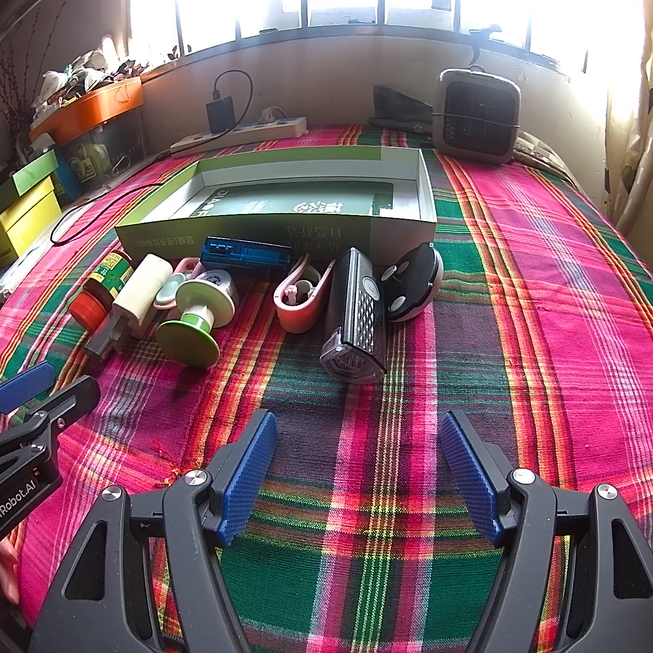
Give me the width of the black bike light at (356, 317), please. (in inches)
about 1.0 in
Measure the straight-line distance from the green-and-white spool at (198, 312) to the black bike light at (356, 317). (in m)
about 0.076 m
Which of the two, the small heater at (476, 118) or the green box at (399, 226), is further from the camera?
the small heater
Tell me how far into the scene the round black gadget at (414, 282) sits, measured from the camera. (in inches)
about 5.7 in
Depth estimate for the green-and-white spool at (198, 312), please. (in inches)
about 5.2 in
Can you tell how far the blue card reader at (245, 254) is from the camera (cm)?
about 15.9 cm
